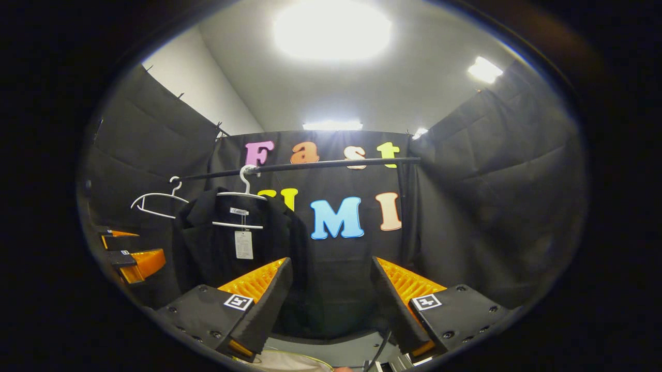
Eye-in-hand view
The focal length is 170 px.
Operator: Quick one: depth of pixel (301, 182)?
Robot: 3.7 feet
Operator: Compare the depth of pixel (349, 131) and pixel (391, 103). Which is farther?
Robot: Pixel (391, 103)
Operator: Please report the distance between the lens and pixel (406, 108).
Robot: 7.4 feet
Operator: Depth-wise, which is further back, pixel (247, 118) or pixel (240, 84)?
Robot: Pixel (247, 118)
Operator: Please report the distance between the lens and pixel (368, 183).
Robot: 3.7 feet
